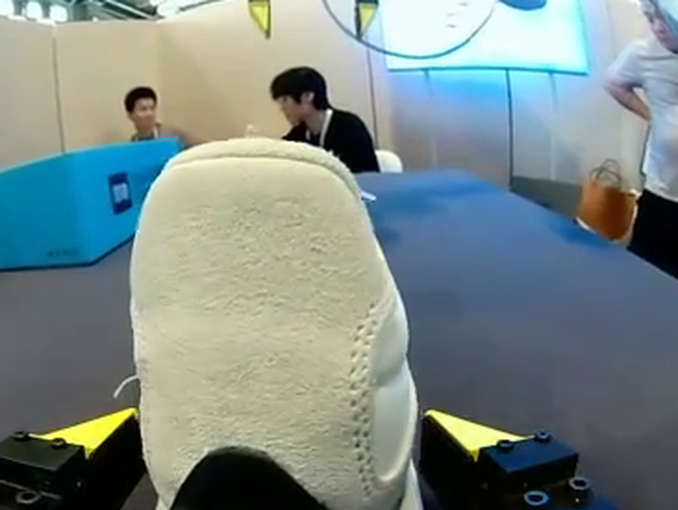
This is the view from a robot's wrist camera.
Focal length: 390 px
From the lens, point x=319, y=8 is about 2067 millimetres away.
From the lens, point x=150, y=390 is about 69 millimetres away.
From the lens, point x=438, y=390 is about 188 millimetres away.
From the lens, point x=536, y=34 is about 1499 millimetres away.
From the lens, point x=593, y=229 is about 1507 millimetres away.
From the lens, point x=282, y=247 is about 69 millimetres away.
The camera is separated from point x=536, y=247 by 397 millimetres.
